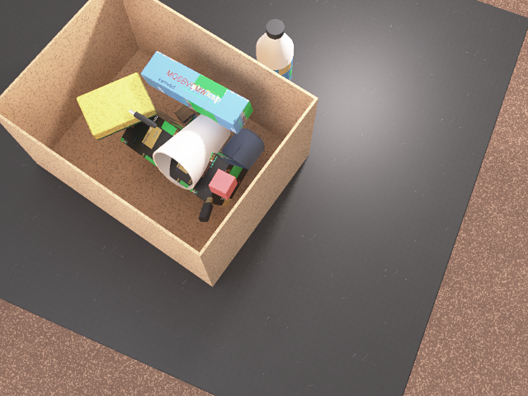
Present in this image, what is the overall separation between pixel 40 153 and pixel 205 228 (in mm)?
304

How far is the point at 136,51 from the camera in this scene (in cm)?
123.8

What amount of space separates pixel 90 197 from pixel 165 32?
1.030 feet

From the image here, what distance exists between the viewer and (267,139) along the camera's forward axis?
3.863 feet

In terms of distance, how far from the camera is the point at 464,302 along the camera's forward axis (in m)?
1.932

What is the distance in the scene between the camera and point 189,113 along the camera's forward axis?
1.132m

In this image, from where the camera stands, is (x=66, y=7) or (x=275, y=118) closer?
(x=275, y=118)

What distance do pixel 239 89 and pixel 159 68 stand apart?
15.1cm

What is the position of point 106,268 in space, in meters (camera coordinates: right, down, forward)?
(-0.273, 0.123, 1.102)

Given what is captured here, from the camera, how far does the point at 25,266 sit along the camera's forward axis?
1104 millimetres

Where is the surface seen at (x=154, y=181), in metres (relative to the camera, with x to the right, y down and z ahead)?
(-0.198, -0.031, 1.151)

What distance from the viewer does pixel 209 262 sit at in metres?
0.962

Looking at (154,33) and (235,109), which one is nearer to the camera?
(235,109)

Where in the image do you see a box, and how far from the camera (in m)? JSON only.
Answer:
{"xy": [197, 91], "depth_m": 1.003}

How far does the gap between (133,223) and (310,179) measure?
0.330 m

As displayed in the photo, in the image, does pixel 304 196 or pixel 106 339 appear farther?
pixel 304 196

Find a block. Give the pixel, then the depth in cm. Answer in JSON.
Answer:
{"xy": [184, 113], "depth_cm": 113.3}

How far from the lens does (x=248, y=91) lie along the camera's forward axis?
109.1 centimetres

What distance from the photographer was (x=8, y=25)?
49.73 inches
